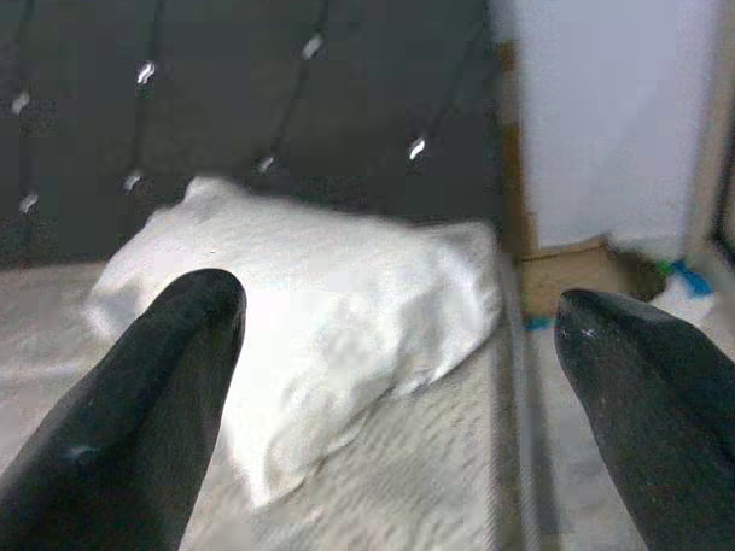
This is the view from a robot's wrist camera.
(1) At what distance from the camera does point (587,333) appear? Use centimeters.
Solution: 9.0 cm
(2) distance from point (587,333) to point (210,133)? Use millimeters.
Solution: 846 mm
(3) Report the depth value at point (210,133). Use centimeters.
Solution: 83.7 cm
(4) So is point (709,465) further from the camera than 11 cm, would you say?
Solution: no
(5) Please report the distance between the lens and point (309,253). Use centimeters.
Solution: 57.8 cm
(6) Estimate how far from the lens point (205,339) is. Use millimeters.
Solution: 80 mm
